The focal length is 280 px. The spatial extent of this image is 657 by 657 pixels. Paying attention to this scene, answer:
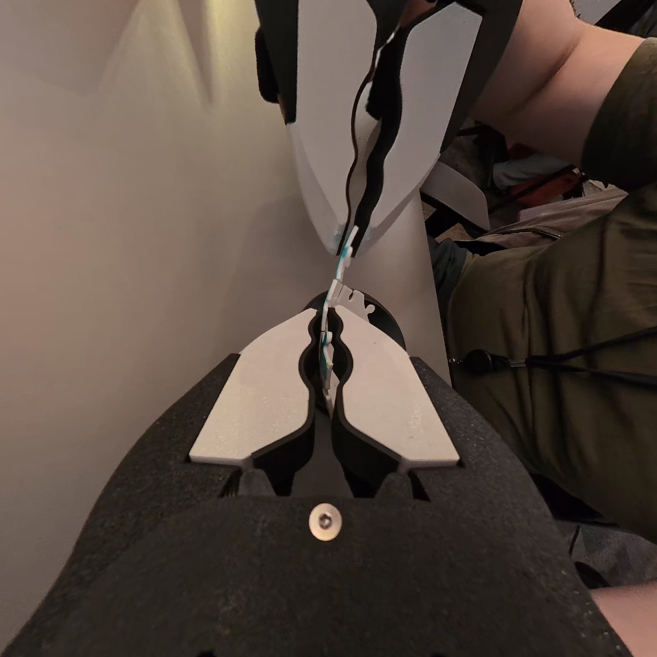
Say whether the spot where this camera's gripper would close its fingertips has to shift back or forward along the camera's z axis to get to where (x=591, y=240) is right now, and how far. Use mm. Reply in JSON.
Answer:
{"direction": "forward", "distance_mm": 158}

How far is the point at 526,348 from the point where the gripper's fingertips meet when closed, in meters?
0.292

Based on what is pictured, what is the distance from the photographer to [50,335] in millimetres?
117

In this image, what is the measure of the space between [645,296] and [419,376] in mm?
313

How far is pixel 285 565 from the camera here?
44mm

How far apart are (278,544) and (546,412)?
359 mm

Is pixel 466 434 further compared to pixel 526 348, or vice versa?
pixel 526 348

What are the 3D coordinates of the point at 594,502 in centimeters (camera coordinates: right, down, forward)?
(27.0, 17.7, 28.0)

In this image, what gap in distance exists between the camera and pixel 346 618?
0.039 m

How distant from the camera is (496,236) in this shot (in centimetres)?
60.0

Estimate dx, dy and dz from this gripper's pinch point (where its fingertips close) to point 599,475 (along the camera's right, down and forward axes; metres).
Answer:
(0.260, 0.149, 0.120)

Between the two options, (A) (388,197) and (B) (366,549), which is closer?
(B) (366,549)

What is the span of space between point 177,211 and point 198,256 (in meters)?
0.027

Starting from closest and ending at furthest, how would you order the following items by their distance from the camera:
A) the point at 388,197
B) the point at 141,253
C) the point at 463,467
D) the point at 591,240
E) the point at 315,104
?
1. the point at 463,467
2. the point at 315,104
3. the point at 388,197
4. the point at 141,253
5. the point at 591,240

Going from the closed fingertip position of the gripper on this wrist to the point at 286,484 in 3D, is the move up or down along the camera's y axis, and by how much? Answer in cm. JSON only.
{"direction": "down", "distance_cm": 9.3}

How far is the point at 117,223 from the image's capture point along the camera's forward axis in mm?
137

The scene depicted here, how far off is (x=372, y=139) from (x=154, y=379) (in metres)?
0.260

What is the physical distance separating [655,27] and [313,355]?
193.1cm

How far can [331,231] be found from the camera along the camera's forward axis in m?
0.125

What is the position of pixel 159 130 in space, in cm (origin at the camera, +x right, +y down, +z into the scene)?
(-9.6, -11.3, 15.7)

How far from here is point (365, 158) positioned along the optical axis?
0.788 ft

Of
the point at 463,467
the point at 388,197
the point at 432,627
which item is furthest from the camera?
the point at 388,197

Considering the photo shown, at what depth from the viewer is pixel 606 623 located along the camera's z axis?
0.042m

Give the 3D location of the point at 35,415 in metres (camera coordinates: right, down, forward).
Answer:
(-0.116, 0.035, 0.109)

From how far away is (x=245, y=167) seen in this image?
17.9 centimetres

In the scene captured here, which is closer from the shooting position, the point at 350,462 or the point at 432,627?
the point at 432,627

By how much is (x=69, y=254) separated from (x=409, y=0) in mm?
174
